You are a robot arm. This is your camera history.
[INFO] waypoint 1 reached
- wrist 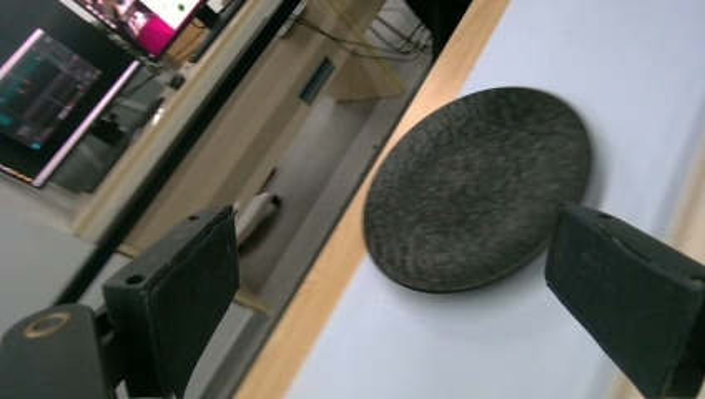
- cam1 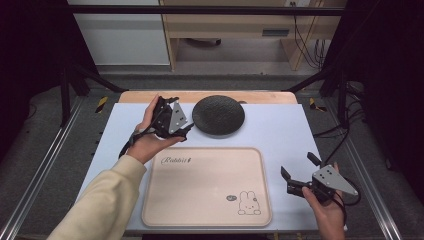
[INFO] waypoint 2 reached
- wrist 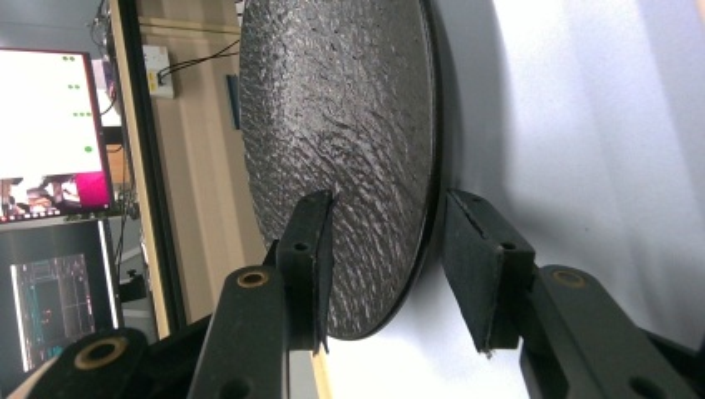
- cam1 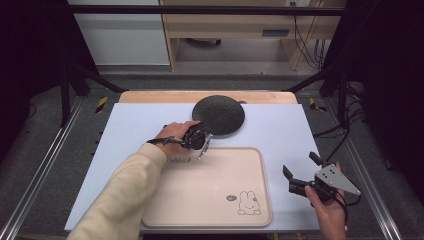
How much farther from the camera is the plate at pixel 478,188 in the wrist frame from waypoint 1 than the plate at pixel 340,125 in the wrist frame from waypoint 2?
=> 14.2 cm
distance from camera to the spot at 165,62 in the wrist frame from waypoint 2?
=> 117.4 cm
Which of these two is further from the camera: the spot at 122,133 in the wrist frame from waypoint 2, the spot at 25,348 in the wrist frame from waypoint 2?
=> The spot at 122,133 in the wrist frame from waypoint 2
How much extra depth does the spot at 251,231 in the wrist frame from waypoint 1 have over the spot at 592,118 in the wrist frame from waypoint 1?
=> 156.8 cm
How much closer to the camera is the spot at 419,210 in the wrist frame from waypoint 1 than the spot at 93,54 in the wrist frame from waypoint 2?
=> 107.0 cm
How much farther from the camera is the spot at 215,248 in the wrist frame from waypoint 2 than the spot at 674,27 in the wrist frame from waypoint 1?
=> 86.8 cm
